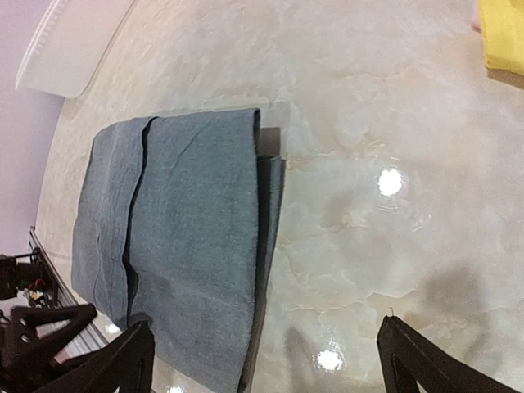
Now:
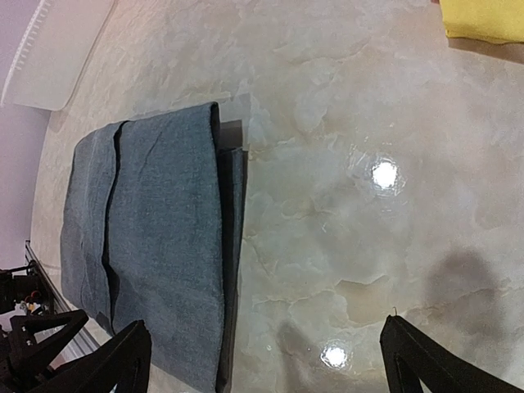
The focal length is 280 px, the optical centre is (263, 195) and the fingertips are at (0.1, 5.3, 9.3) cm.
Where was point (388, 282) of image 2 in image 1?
[417, 297]
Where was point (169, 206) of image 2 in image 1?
[202, 209]
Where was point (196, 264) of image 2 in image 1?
[228, 269]
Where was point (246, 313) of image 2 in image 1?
[273, 320]
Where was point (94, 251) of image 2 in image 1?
[113, 248]
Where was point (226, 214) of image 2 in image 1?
[262, 222]
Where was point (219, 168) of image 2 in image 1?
[259, 175]
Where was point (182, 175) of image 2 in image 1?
[219, 179]
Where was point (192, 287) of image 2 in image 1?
[222, 293]
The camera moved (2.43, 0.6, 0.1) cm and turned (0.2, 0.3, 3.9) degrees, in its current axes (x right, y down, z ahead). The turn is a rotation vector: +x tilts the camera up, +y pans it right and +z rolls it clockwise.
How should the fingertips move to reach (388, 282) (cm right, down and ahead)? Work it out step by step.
In image 1: (417, 297)
Lens distortion: too large to triangulate
Estimated depth ≈ 13.9 cm
Right of the camera ≈ 6.9 cm
Down from the camera ≈ 4.8 cm
From the fingertips = (right, down, depth) - fingertips = (6.9, 4.8, 13.9) - (0.1, 5.3, 9.3) = (6.8, -0.5, 4.6) cm
Between the fingers? no
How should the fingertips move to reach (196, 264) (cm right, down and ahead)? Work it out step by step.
In image 1: (228, 269)
Lens distortion: small
Without the rotation = (228, 269) rotated by (-0.2, -0.3, -3.9) degrees = (232, 272)
Shift in x = 232 - 196 = 36 px
Pixels from centre = 232 - 263 = -31 px
Depth = (focal length * move right - pixels from centre * move ahead) / shift = (280 * 2.43 - (-31) * 0.1) / 36 = (680.4 - (-3.1)) / 36 = 683.5 / 36 = 19.0 cm
Right of the camera ≈ -4.7 cm
Down from the camera ≈ 4.8 cm
From the fingertips = (right, down, depth) - fingertips = (-4.7, 4.8, 19.0) - (0.1, 5.3, 9.3) = (-4.8, -0.5, 9.7) cm
Between the fingers? no
